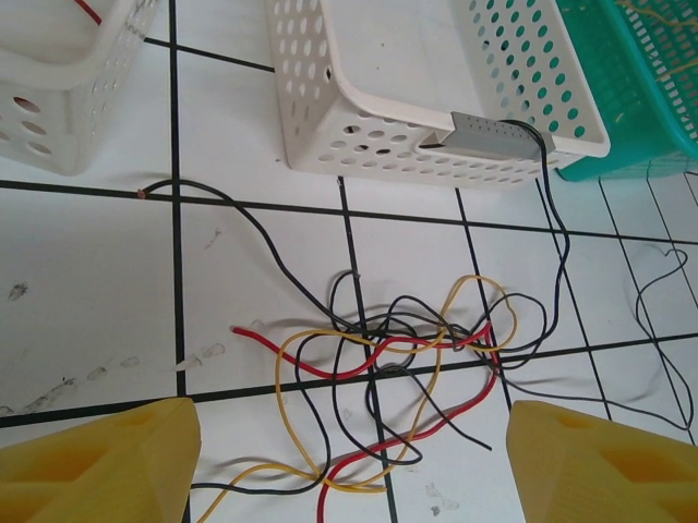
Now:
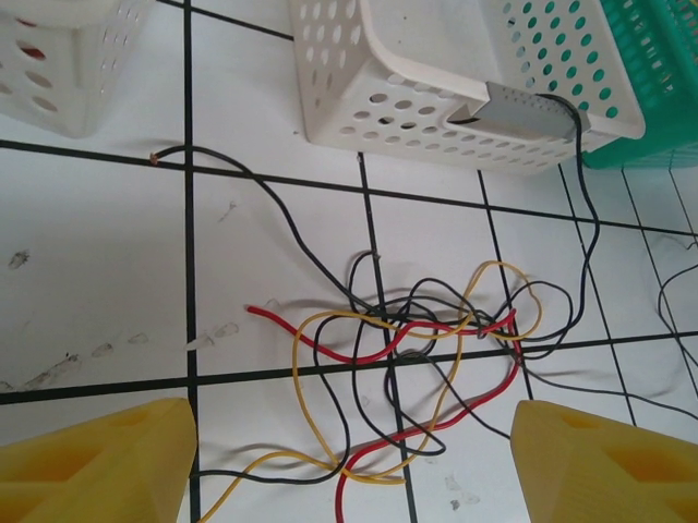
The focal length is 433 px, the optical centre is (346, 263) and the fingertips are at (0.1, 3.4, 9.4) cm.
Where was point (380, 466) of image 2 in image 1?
[362, 476]
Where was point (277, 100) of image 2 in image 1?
[259, 130]
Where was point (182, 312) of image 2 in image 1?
[171, 335]
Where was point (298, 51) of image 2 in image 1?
[278, 83]
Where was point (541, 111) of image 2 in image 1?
[506, 136]
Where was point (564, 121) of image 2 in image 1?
[529, 144]
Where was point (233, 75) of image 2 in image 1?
[217, 108]
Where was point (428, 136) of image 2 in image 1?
[403, 160]
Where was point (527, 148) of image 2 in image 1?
[500, 167]
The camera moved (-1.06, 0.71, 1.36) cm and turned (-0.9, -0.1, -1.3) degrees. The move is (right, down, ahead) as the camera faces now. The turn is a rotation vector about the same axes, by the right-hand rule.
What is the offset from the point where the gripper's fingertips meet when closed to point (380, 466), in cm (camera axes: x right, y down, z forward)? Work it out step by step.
Same point in image 1: (362, 476)
Lens distortion: small
With the camera's turn undone = (362, 476) rotated by (0.9, 0.1, 1.3) degrees = (358, 468)
Shift in x = 358 - 380 = -22 px
Pixels from centre = 358 - 346 = 12 px
Depth = (focal length · move right - pixels from centre · move ahead) / shift = (433 · (-1.06) - 12 · 1.36) / (-22) = (-458.98 - 16.32) / (-22) = -475.3 / (-22) = 21.6 cm
Right of the camera = (x - centre x) · depth / focal length = (380 - 346) · 21.6 / 433 = 1.7 cm
Down from the camera = (y - centre y) · depth / focal length = (466 - 263) · 21.6 / 433 = 10.1 cm
From the fingertips = (right, down, depth) - fingertips = (1.7, 10.1, 21.6) - (0.1, 3.4, 9.4) = (1.6, 6.7, 12.2) cm
Would the fingertips close on that exact spot? no
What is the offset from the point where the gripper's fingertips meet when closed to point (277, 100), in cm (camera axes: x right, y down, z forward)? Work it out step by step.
Same point in image 1: (259, 130)
Lens distortion: small
With the camera's turn undone = (259, 130) rotated by (0.9, 0.1, 1.3) degrees = (262, 121)
Shift in y = 121 - 100 = 21 px
Pixels from centre = 121 - 263 = -142 px
Depth = (focal length · move down - pixels from centre · move ahead) / shift = (433 · 0.71 - (-142) · 1.36) / 21 = (307.43 - (-193.12)) / 21 = 500.55 / 21 = 23.8 cm
Right of the camera = (x - centre x) · depth / focal length = (277 - 346) · 23.8 / 433 = -3.8 cm
Down from the camera = (y - centre y) · depth / focal length = (100 - 263) · 23.8 / 433 = -9.0 cm
From the fingertips = (right, down, depth) - fingertips = (-3.8, -9.0, 23.8) - (0.1, 3.4, 9.4) = (-3.9, -12.4, 14.4) cm
Would the fingertips close on that exact spot? no
